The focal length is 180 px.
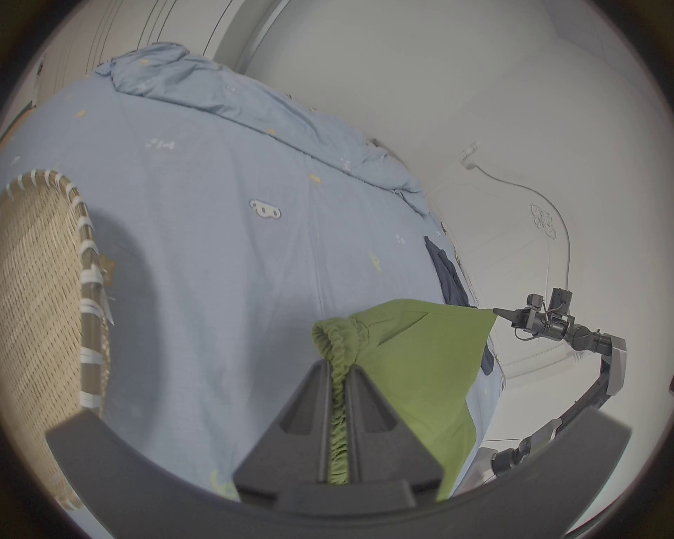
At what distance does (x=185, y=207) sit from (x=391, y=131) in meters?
1.716

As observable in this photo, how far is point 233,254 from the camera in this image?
0.198 meters

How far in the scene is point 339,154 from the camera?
505 mm

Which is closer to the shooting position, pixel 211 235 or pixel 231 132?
pixel 211 235

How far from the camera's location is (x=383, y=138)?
1367 millimetres

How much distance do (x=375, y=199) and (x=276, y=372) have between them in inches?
21.83

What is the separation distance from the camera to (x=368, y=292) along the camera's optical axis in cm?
32.0

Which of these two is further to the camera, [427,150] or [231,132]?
[427,150]

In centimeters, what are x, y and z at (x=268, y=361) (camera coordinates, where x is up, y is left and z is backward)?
(-9.6, 7.3, -16.9)

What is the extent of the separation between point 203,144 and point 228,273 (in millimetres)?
265

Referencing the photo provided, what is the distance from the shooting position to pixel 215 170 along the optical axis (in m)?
0.232

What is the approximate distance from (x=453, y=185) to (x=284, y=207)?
1.263 metres

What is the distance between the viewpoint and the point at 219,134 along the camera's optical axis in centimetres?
27.0

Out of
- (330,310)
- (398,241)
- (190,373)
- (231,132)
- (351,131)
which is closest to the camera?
(190,373)

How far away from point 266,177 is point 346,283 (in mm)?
240

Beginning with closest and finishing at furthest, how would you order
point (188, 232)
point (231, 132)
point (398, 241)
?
point (188, 232)
point (231, 132)
point (398, 241)

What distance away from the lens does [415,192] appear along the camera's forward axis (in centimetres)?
82.5

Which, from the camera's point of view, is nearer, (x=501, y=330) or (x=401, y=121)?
(x=501, y=330)

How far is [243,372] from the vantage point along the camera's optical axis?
14.8 cm

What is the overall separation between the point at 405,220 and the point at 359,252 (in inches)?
15.70

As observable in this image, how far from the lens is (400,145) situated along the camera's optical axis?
1.442m

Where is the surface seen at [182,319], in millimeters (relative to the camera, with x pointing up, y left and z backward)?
(-47, 148, -134)

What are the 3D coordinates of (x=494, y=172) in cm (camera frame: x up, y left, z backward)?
(60.7, -96.4, -83.0)
